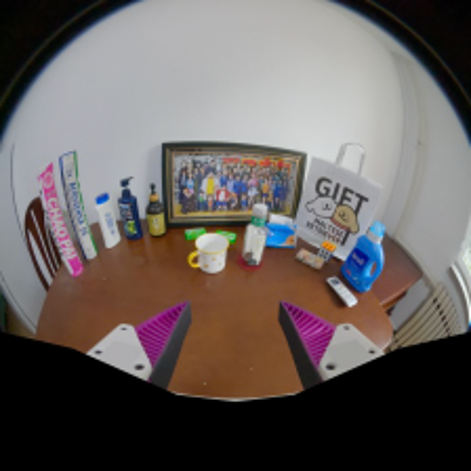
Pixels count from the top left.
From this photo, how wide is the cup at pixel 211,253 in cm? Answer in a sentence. The physical width of the cup at pixel 211,253 comes out to 9.1cm.
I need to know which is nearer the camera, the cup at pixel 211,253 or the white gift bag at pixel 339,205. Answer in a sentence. Of the two, the cup at pixel 211,253 and the white gift bag at pixel 339,205, the one nearest the camera is the cup.
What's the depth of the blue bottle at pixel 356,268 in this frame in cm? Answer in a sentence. Relative to the camera, the blue bottle at pixel 356,268 sits at a depth of 52.2cm.
